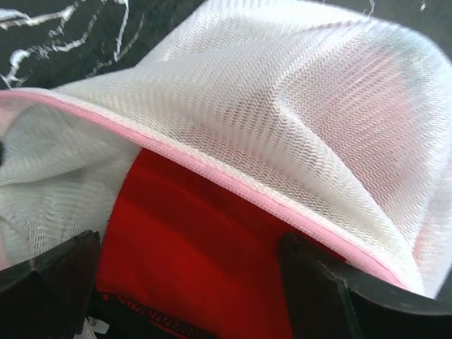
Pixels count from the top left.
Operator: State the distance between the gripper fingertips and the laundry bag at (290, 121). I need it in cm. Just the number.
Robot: 6.7
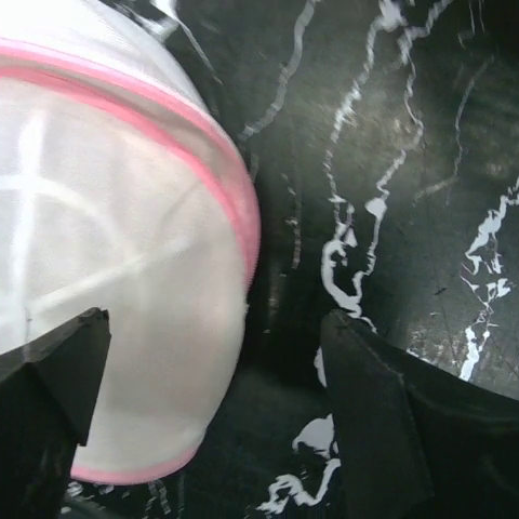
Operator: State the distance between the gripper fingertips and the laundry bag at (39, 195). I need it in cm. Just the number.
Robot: 6.9
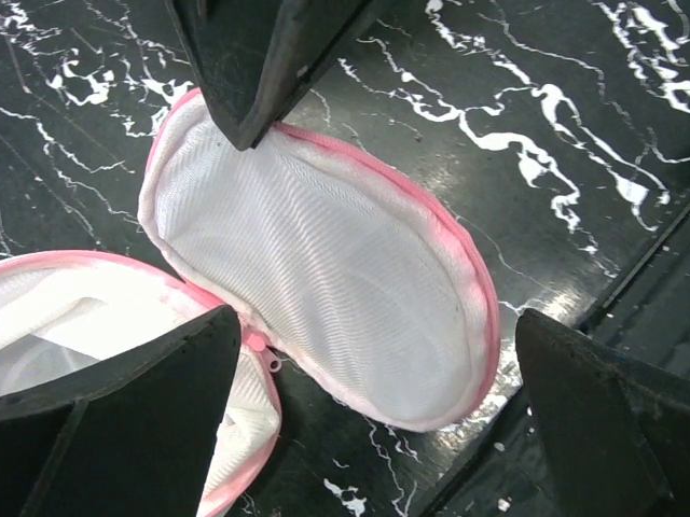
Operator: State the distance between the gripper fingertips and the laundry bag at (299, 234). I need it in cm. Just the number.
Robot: 3.6
